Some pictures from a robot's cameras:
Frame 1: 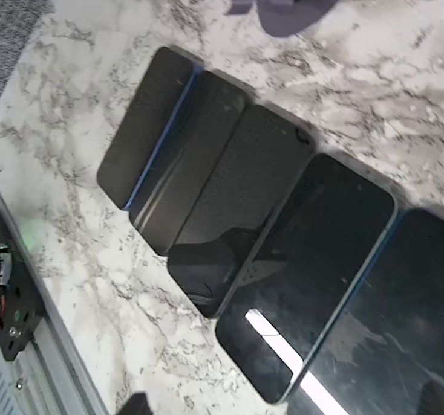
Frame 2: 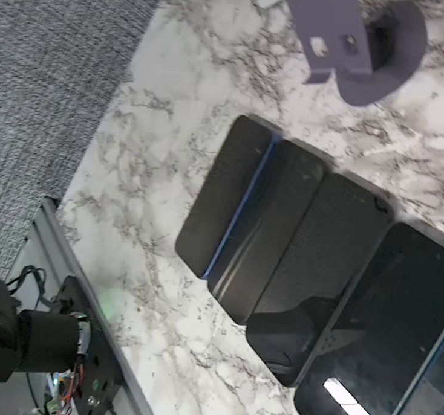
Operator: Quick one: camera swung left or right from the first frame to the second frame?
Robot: Left.
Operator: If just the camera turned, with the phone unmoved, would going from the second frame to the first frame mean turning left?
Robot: No.
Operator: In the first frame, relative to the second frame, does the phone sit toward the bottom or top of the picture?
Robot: Top.
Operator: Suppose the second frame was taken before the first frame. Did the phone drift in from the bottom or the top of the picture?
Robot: The bottom.
